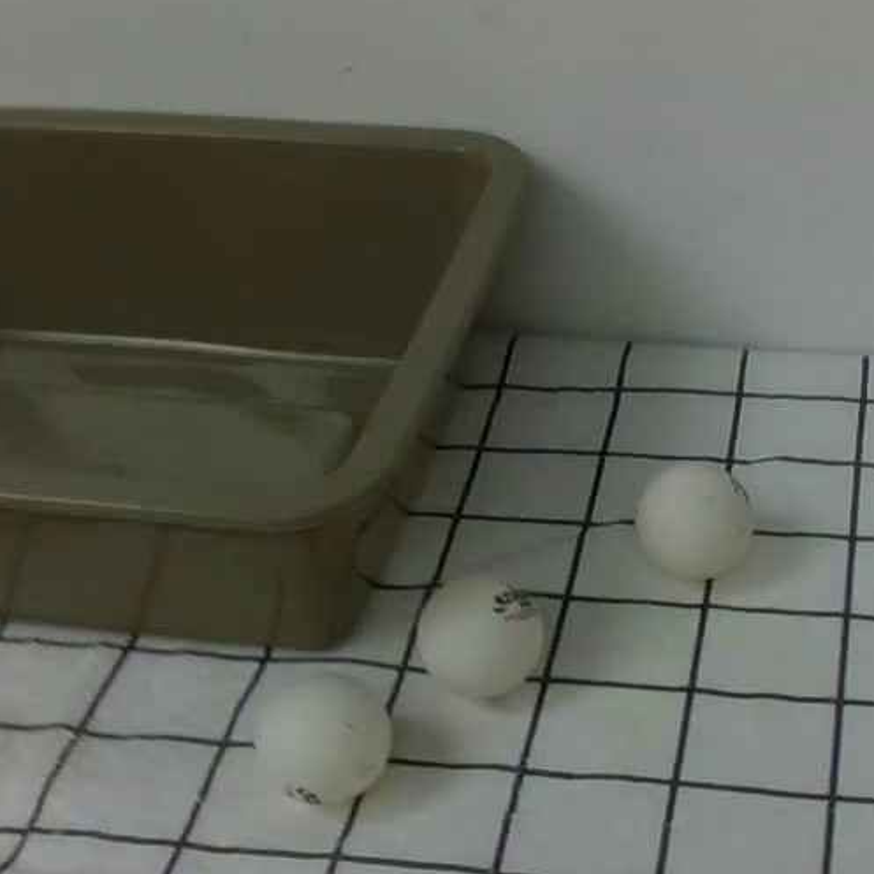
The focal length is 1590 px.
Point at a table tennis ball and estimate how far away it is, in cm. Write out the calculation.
Position in the image: (697, 523)
Edge pixels: (637, 521), (753, 521)
Size in the image = 753 - 637 = 116 px
Physical size ≈ 3.9 cm
Distance = focal length * physical size / size in the image = 1590 * 3.9 / 116 = 53.5 cm
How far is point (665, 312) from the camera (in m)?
0.64
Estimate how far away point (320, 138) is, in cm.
59.9
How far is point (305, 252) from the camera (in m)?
0.63
